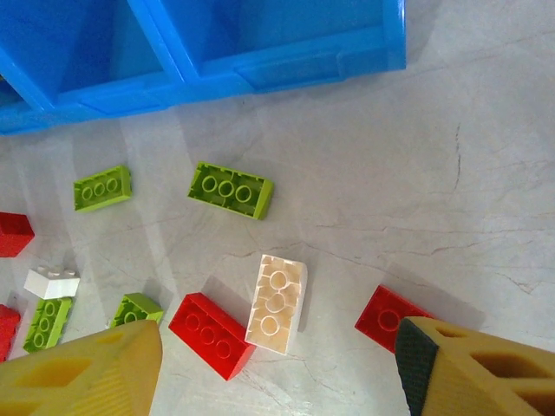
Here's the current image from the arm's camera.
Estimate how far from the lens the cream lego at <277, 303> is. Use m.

The camera is 0.241 m from the cream lego at <277, 303>.

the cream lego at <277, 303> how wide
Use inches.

About 1.4 in, judging by the image.

